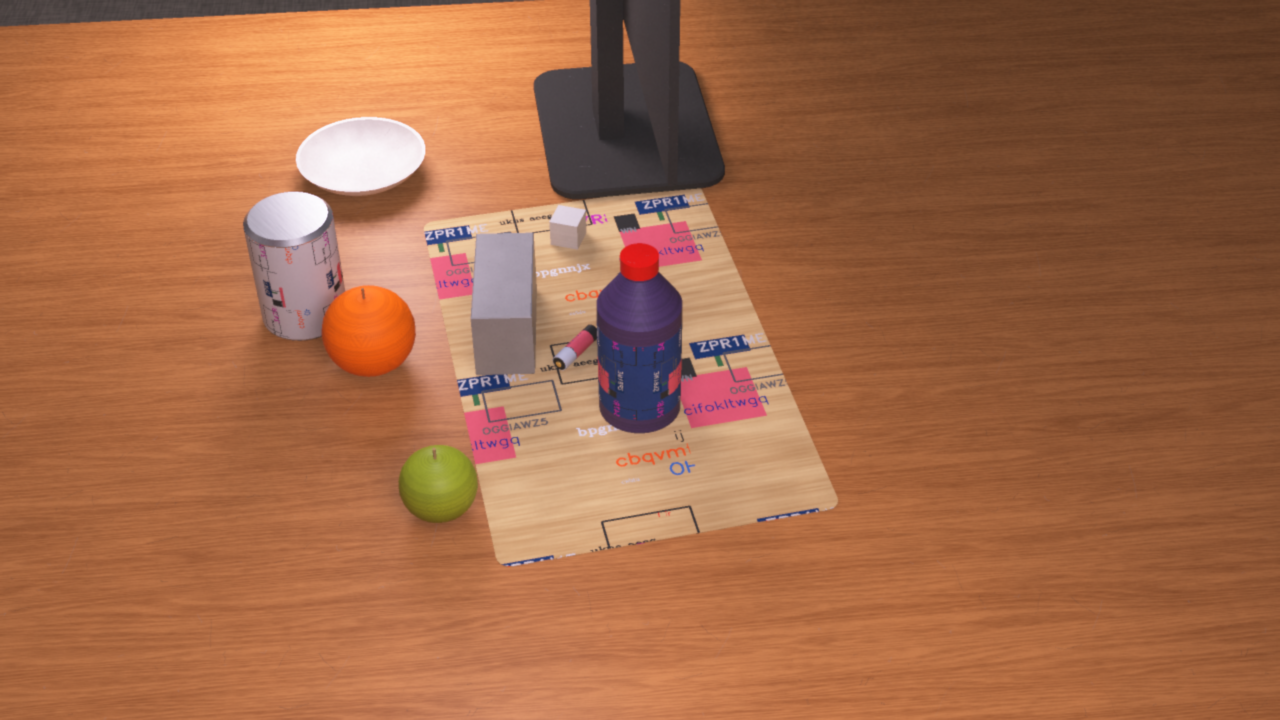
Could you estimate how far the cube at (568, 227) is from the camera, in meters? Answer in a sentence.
The camera's distance to the cube at (568, 227) comes out to 1.47 m.
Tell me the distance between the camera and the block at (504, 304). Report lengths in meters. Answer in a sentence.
The block at (504, 304) appears at a camera distance of 1.33 m.
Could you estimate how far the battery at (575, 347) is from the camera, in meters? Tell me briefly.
The battery at (575, 347) sits 1.37 m from the camera.
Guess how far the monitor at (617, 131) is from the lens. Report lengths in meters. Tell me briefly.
The scene depth at the monitor at (617, 131) is 1.60 m.
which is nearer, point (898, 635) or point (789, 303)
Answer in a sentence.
Measured from the camera, the closer of point (898, 635) and point (789, 303) is point (898, 635).
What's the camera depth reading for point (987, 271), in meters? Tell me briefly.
The photo places point (987, 271) at a depth of 1.46 m.
